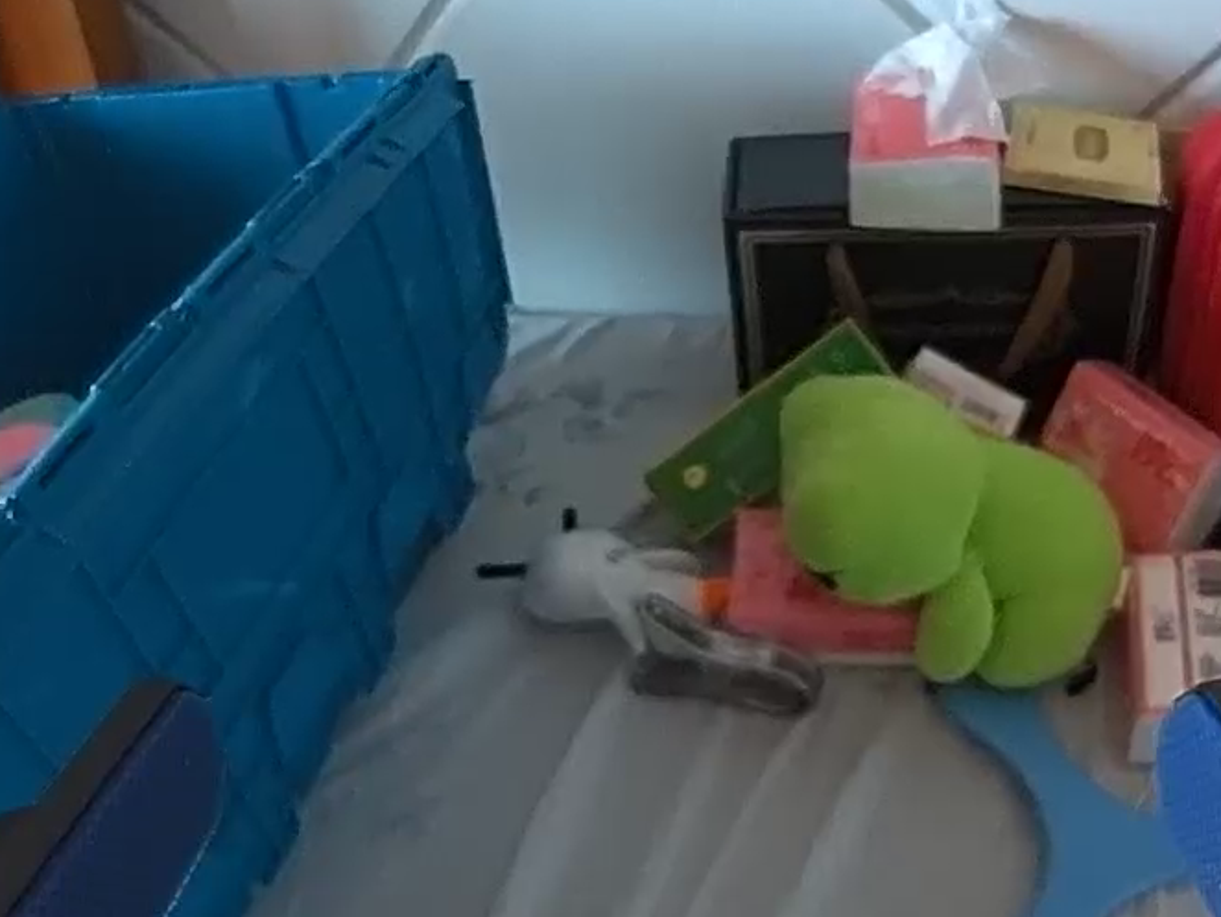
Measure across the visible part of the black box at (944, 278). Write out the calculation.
True span: about 28.4 cm
Opposite edges: (729, 250), (1161, 307)
Span in pixels = sqrt((1161 - 729)^2 + (307 - 250)^2) = 436 px
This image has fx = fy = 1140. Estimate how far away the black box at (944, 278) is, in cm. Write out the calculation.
Depth = focal length * true span / span in pixels = 1140 * 28.4 / 436 = 74.3 cm
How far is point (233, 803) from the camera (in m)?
0.444
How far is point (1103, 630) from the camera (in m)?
0.622
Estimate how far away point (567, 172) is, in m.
0.883
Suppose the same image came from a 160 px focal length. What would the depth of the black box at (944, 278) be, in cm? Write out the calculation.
Depth = focal length * true span / span in pixels = 160 * 28.4 / 436 = 10.4 cm
